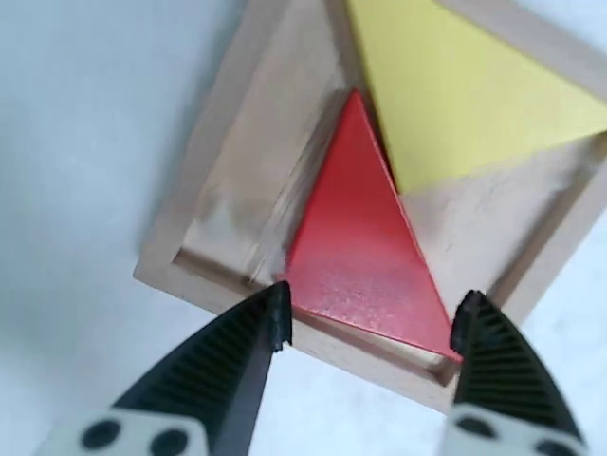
In this image, the depth of pixel column 104, row 388 is roughly 169 mm.
The real-world distance between the yellow triangle located at column 455, row 94 and the red triangle located at column 356, row 257 is approximately 59 mm.
The estimated distance from pixel column 370, row 236 to pixel column 104, row 388 is 119 mm.
From the lens, the yellow triangle located at column 455, row 94 is about 127 mm away.
